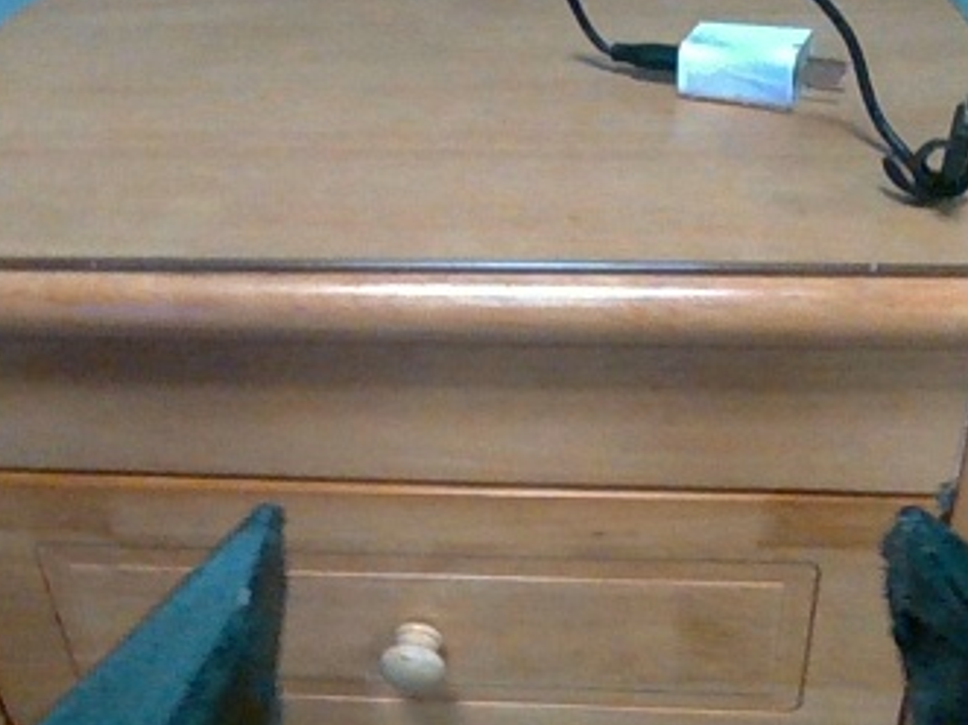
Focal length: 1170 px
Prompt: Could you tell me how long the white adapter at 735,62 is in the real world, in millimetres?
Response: 48

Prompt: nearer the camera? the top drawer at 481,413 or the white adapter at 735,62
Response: top drawer

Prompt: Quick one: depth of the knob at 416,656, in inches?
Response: 16.7

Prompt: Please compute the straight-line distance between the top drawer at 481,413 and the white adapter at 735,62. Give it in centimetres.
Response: 17.4

